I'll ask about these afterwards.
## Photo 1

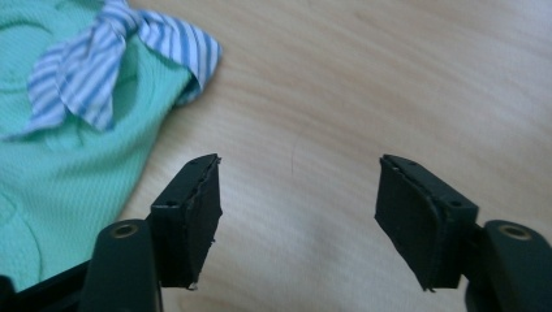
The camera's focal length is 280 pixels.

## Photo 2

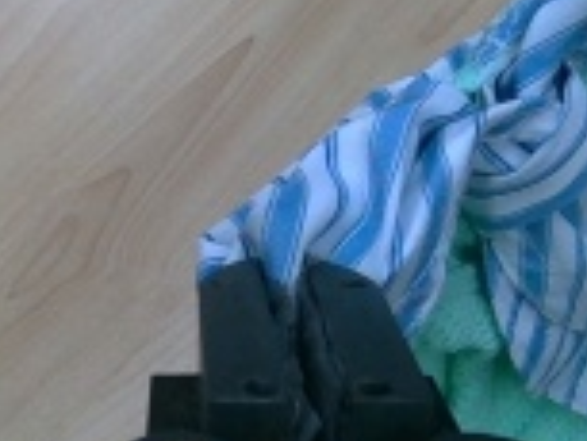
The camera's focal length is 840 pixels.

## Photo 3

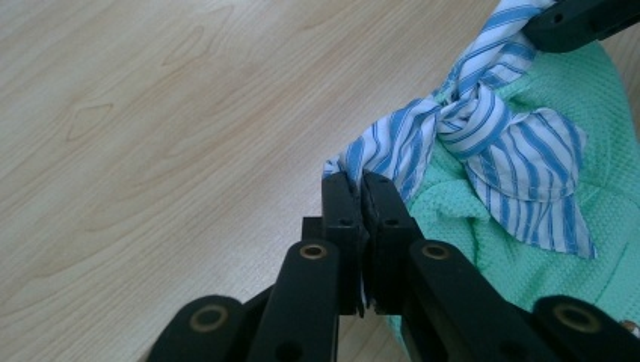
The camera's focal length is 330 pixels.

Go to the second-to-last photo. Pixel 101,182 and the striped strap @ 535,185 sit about 202 millimetres from each other.
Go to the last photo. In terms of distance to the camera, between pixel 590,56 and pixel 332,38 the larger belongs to pixel 332,38.
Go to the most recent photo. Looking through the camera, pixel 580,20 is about 112 millimetres away.
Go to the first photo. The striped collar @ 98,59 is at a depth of 154 millimetres.
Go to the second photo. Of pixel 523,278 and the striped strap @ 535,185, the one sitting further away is pixel 523,278.
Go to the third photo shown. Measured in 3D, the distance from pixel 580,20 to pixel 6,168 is 272 millimetres.
